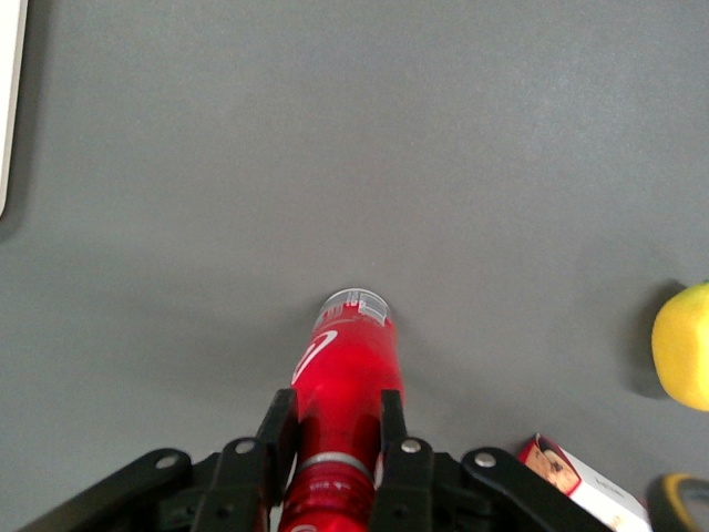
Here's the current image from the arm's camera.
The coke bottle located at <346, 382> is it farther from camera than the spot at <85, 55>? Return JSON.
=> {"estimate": false}
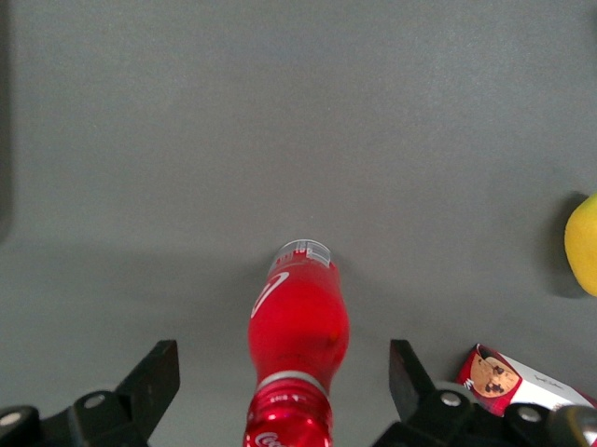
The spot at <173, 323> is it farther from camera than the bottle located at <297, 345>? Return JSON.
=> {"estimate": true}
